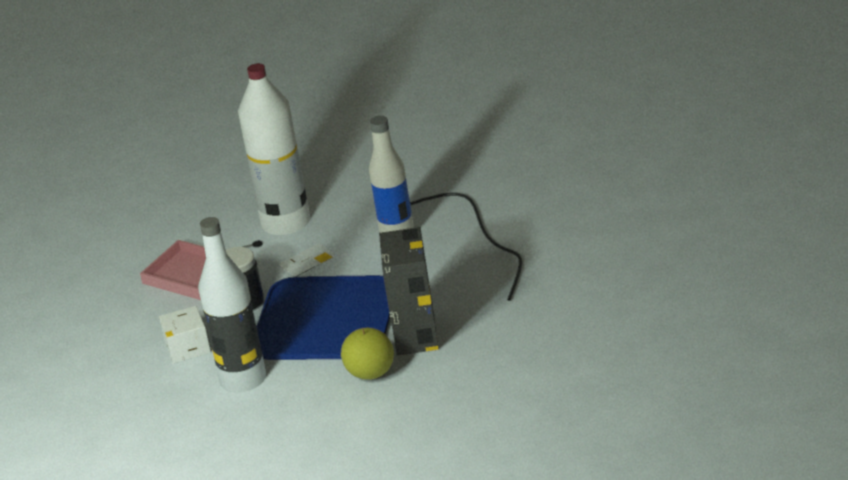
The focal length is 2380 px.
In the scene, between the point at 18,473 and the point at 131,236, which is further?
the point at 131,236

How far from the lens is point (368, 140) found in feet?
14.283

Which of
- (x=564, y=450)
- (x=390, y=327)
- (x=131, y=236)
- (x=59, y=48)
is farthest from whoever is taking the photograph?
(x=59, y=48)

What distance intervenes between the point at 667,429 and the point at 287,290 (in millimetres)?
756

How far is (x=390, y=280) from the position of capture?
146.28 inches

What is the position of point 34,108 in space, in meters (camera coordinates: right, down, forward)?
(-0.755, -0.255, 4.611)

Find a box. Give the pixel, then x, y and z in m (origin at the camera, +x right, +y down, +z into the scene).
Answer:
(408, 291), at (-0.024, 0.081, 3.729)

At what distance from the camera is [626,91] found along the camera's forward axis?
4.380 m

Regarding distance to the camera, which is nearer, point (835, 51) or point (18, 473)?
point (18, 473)

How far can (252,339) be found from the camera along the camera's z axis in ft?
12.250

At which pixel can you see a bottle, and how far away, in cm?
(229, 315), 368.7 cm

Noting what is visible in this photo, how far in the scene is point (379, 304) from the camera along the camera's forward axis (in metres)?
3.916

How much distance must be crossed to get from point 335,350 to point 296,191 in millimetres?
385

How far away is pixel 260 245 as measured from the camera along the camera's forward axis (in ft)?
13.476

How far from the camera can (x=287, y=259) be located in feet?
13.333

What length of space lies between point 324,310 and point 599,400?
0.534 meters

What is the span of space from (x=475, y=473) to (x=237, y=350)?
0.451m

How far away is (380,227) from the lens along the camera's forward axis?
4.058m

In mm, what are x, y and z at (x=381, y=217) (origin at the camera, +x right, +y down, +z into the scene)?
(-72, -38, 4039)
